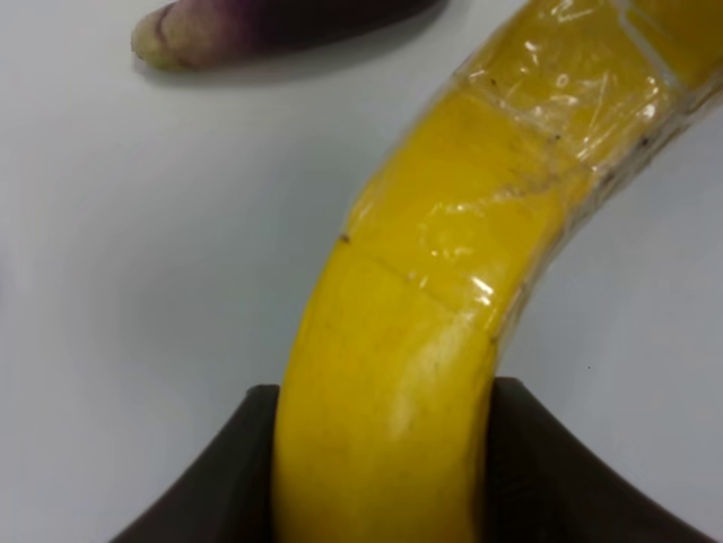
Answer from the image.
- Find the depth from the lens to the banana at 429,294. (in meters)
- It's about 0.095 m away.
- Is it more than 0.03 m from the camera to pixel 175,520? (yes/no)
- yes
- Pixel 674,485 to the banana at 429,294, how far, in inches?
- About 9.6 in.
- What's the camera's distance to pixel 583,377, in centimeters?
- I'd estimate 29.4 cm.
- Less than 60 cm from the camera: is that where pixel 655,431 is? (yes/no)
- yes
